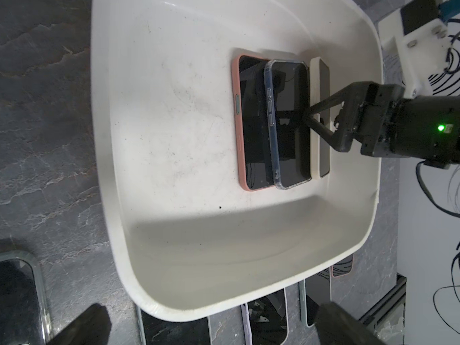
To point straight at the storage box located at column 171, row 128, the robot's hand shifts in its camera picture up.
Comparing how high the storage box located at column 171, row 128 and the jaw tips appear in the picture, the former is higher.
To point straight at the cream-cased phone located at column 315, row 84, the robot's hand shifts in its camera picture up.
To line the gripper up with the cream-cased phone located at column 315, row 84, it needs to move 13.5 cm right.
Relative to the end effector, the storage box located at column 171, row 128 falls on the left.
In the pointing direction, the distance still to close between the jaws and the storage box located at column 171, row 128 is 16.1 cm.
